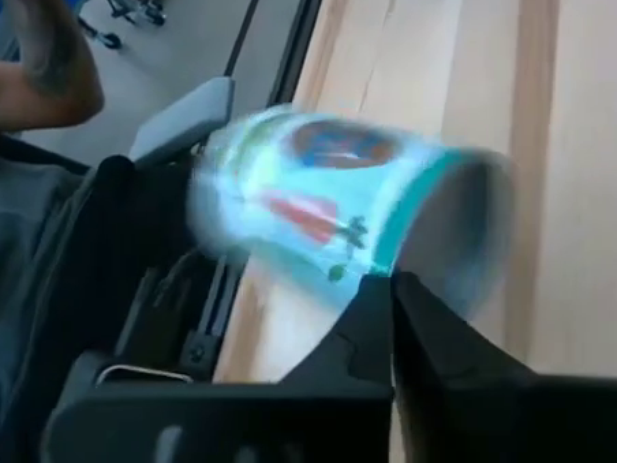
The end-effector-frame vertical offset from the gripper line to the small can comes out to 0.021 m up.
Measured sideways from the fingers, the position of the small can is 0.010 m to the left.
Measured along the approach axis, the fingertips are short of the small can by 0.011 m.
